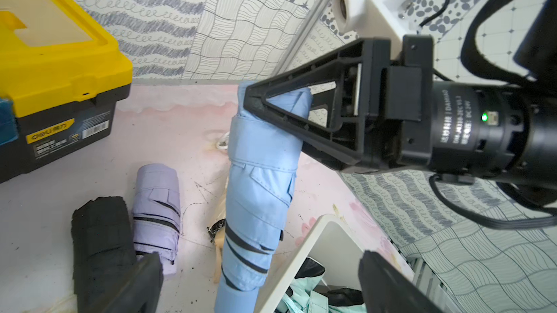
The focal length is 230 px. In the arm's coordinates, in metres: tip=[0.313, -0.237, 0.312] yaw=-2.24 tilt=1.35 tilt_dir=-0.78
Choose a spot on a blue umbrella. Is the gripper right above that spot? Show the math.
Blue umbrella: pixel (258, 193)
Going straight down, the gripper lands: below the picture
Gap right in the picture ≈ 0.009 m
Gap up in the picture ≈ 0.053 m
Picture right, in the arm's axes = (cos(yaw), sin(yaw)) = (cos(-2.24), sin(-2.24)) = (-0.620, -0.784)
Picture up, in the arm's axes = (-sin(yaw), cos(yaw)) = (0.784, -0.620)
Move = gap right · picture right + gap up · picture up = 0.009 · (-0.620, -0.784) + 0.053 · (0.784, -0.620) = (0.036, -0.040) m
Target = tip + move = (0.313, -0.237) + (0.036, -0.040) = (0.349, -0.277) m
Length of the move = √(0.036² + (-0.040)²) = 0.054 m
Lined up (within 0.02 m)? 0.054 ≥ 0.02, so no
